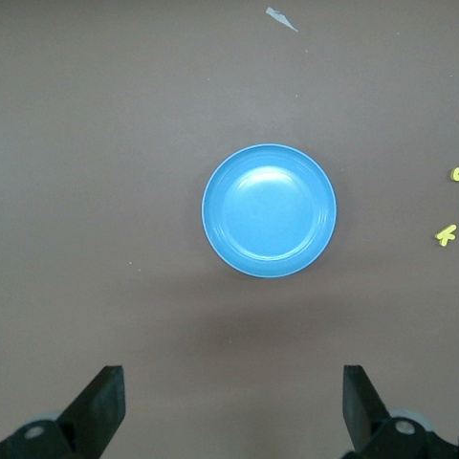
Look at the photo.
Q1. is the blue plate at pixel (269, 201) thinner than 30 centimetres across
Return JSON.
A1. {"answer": true}

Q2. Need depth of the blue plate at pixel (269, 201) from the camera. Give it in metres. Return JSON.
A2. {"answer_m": 0.56}

